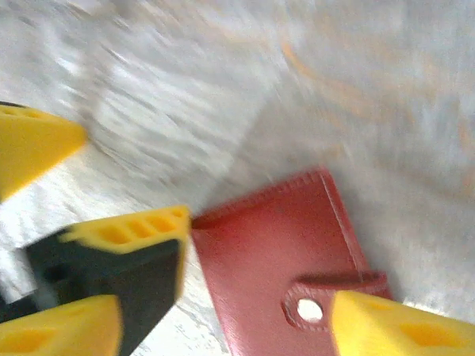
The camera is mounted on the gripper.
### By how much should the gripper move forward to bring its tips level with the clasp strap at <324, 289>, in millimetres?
26

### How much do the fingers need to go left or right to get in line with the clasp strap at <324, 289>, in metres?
right: 0.040

